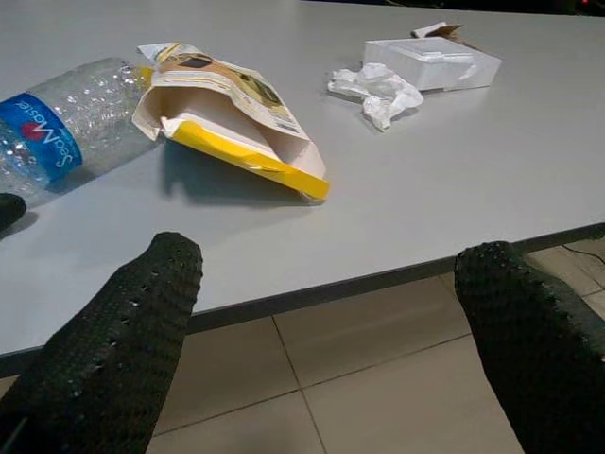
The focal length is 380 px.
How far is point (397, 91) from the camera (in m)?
0.381
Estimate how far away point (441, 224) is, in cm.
25.6
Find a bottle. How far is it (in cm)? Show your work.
Pixel: (70, 122)
Opposite edges: (48, 81), (91, 178)
Span in the image = √((91 - 48)² + (178 - 81)²) = 106 px
Real span ≈ 6.6 cm
Depth = focal length · real span / span in the image = 380 · 6.6 / 106 = 23.7 cm
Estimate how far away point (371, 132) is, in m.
0.344
